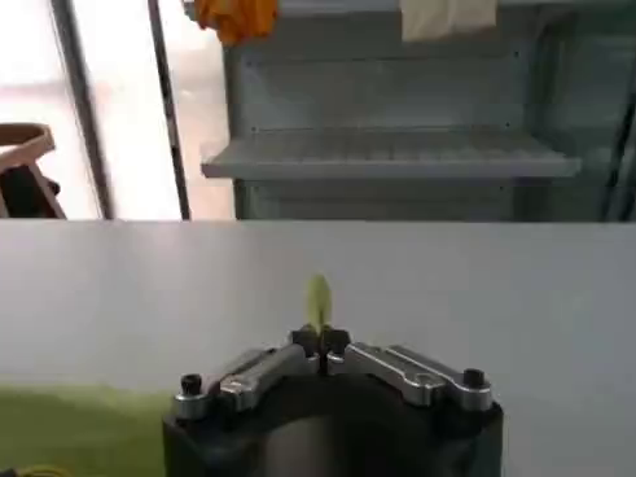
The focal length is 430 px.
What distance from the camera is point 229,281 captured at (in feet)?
1.297

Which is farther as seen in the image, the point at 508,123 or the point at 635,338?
the point at 508,123

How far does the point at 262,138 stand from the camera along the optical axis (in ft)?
4.297

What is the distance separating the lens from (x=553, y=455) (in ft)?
0.714

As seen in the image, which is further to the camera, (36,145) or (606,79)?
(36,145)

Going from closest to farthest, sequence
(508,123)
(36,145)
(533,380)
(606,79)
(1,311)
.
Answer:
1. (533,380)
2. (1,311)
3. (606,79)
4. (508,123)
5. (36,145)

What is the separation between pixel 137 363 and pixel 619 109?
0.995m

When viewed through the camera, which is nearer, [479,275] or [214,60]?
[479,275]

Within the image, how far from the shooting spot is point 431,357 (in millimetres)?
291

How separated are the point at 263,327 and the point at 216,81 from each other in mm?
1435

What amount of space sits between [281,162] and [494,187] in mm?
715

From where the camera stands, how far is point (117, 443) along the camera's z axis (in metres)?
0.231

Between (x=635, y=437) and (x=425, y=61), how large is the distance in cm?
123.7

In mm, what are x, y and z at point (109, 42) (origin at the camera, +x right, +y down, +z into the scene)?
(-784, -736, 1594)

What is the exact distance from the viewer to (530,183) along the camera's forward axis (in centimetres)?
130.8

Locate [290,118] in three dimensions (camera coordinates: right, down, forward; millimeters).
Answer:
(-89, -386, 1393)

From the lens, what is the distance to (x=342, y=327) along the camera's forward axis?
32.4cm

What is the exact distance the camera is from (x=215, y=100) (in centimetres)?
159.7

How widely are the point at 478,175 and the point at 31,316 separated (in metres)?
0.927

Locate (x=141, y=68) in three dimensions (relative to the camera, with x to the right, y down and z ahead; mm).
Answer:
(-668, -643, 1611)

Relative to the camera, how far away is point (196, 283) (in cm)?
39.7

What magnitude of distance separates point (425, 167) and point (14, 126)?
1642 mm

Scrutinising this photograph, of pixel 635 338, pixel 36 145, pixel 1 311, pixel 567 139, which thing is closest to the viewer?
pixel 635 338
